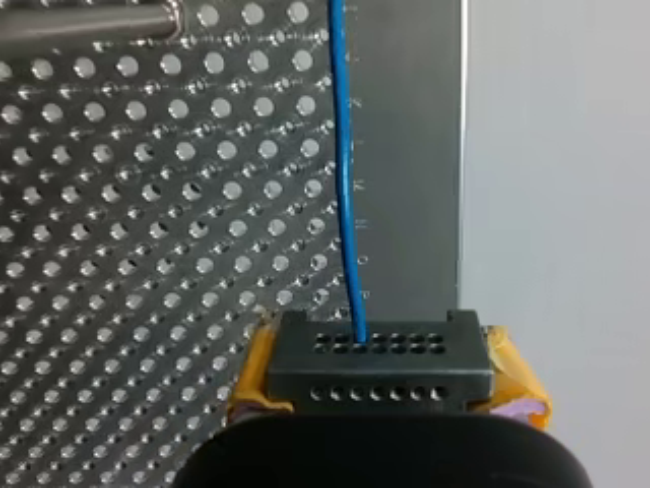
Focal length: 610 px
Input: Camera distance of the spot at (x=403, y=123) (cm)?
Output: 28.6 cm
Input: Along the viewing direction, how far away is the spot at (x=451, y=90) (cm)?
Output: 27.9 cm
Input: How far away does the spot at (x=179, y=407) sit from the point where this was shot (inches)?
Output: 14.2 in
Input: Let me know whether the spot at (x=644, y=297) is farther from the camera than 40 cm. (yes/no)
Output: No
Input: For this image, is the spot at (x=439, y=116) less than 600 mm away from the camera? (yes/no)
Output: Yes
